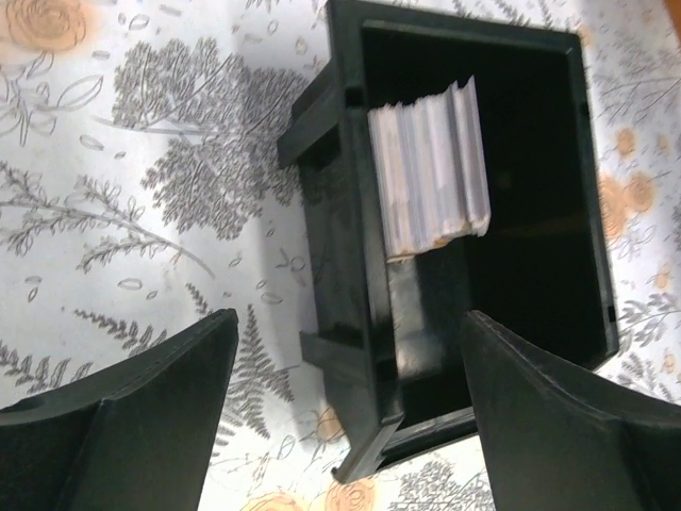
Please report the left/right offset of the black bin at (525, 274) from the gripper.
Right 8.7 cm.
